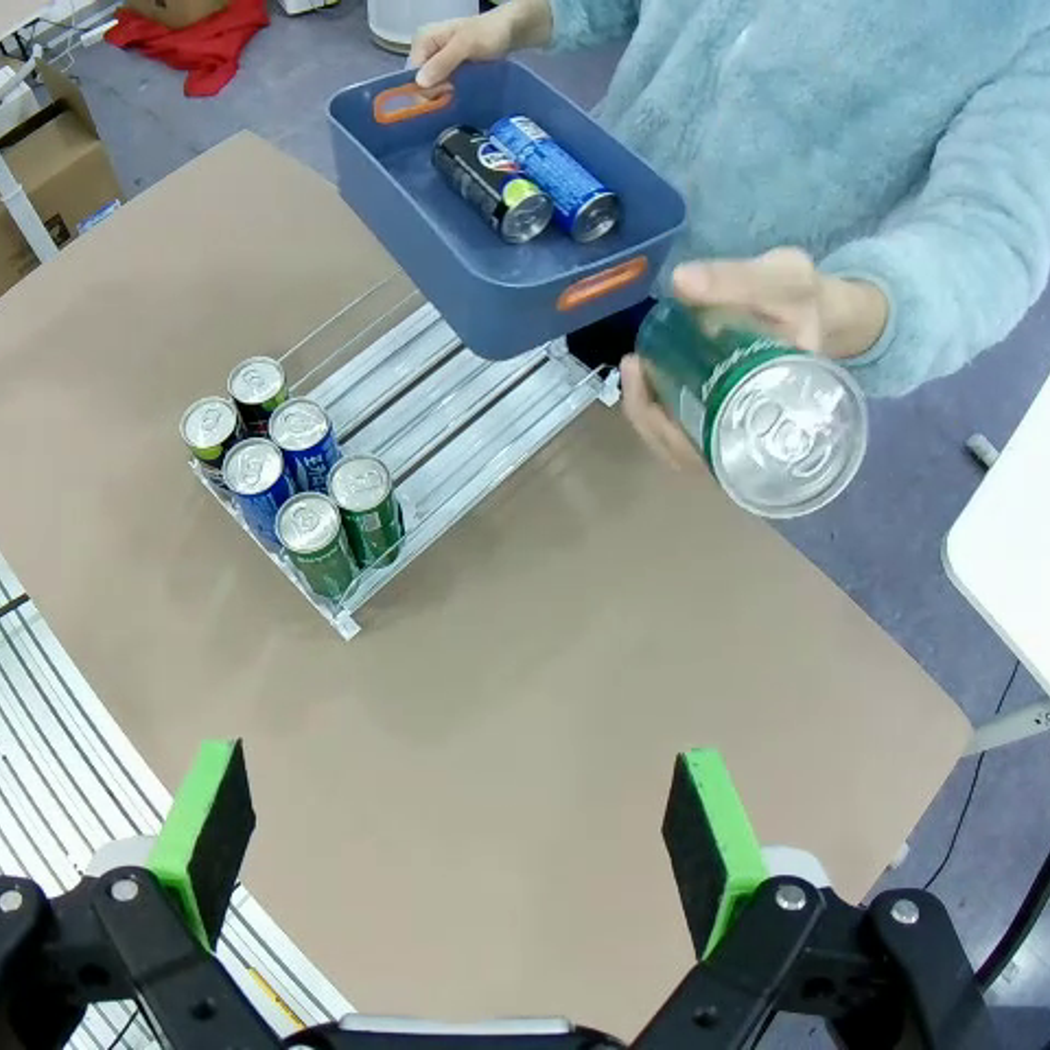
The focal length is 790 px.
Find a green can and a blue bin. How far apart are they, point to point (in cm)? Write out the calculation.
Green can: pixel (362, 482), depth ≈ 61.9 cm
Blue bin: pixel (512, 296), depth ≈ 51.5 cm
Difference across the image ≈ 16.3 cm
Depth difference = 61.9 − 51.5 = 10.4 cm
Straight-line distance = √(difference across the image² + depth difference²) = √(16.3² + 10.4²) = 19.3 cm
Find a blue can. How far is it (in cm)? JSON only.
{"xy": [585, 206], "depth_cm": 57.3}
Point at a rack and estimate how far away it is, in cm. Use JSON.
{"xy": [453, 421], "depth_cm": 79.3}
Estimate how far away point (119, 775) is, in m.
0.801
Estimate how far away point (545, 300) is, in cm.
53.4
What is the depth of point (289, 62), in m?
2.399
